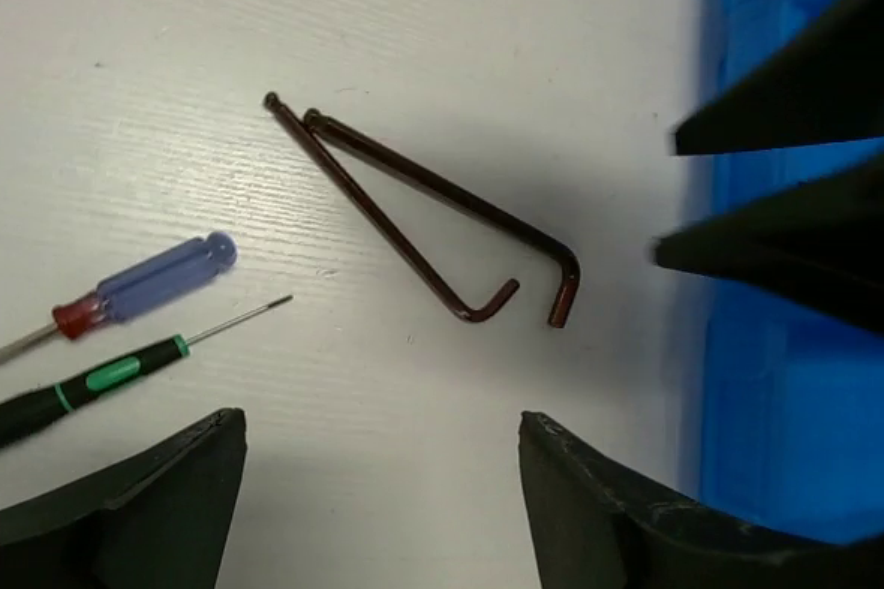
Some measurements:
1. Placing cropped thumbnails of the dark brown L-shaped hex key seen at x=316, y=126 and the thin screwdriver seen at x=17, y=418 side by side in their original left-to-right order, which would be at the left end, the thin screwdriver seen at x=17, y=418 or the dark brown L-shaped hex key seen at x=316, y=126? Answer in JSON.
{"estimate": "the thin screwdriver"}
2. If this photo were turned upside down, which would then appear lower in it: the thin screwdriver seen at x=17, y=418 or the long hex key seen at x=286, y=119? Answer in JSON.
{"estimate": "the long hex key"}
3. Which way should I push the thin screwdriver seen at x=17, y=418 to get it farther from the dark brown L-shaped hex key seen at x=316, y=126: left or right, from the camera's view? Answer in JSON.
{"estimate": "left"}
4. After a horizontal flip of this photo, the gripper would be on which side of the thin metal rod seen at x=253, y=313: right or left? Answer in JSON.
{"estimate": "left"}
